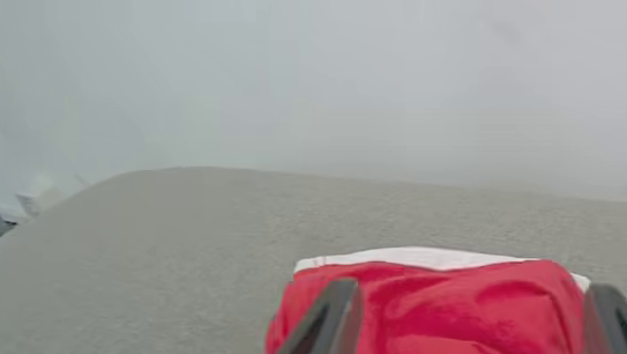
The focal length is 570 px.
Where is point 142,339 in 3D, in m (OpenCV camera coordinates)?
(-0.098, 0.098, 0.373)

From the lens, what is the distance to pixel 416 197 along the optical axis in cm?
44.9

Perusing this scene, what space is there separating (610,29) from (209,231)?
390 millimetres

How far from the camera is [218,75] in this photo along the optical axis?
31.46 inches

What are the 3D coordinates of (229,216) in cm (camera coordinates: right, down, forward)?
(-6.5, 3.4, 49.7)

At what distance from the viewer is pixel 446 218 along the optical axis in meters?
0.403

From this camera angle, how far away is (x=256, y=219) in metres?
0.478

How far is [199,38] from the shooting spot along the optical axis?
2.559 ft

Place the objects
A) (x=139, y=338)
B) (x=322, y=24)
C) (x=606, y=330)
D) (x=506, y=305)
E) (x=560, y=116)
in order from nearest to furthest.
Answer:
(x=606, y=330) < (x=506, y=305) < (x=139, y=338) < (x=560, y=116) < (x=322, y=24)

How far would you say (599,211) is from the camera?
36.3 cm

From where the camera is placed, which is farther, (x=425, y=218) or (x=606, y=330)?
(x=425, y=218)

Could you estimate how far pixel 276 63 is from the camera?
0.741 m

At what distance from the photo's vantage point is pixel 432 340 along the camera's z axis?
0.730ft

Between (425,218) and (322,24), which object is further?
(322,24)

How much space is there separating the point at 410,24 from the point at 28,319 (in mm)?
425

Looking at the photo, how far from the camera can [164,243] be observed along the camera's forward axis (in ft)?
1.585

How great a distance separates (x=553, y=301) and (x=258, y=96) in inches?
23.92

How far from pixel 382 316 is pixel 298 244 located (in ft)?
0.578

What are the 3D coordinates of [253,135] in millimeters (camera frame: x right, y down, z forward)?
(-75, -53, 820)

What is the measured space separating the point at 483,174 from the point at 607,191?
145 mm

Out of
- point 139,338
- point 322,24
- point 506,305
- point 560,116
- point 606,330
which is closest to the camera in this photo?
point 606,330

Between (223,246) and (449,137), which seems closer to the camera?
(223,246)

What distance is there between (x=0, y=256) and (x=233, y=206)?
8.35 inches
